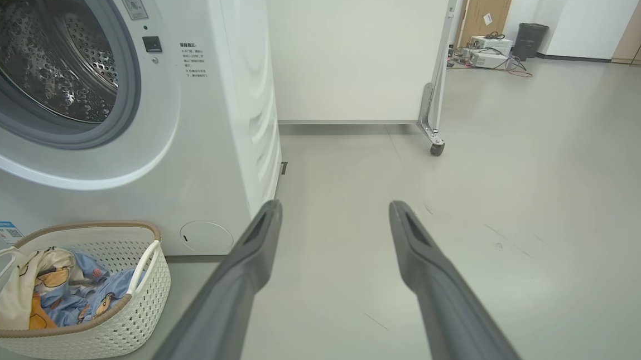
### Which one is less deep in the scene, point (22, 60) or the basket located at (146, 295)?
basket located at (146, 295)

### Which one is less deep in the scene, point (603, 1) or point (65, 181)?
point (65, 181)

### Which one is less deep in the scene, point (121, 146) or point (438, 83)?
point (121, 146)

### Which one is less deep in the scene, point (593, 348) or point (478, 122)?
point (593, 348)

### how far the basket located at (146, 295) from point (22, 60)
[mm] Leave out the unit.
525

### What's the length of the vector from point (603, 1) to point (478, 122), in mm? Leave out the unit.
2028

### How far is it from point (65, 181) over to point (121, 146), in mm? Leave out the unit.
141

